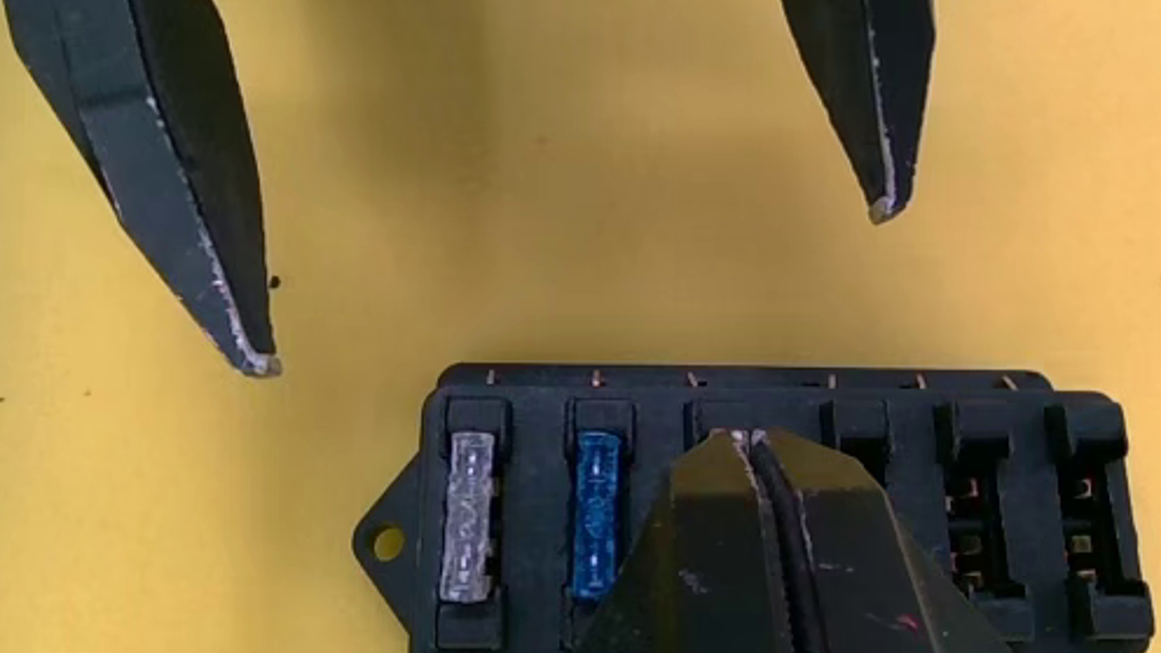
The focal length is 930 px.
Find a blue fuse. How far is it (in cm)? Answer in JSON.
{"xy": [600, 448], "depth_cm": 11.4}
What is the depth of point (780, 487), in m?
0.086
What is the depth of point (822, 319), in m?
0.147
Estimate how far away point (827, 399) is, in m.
0.124
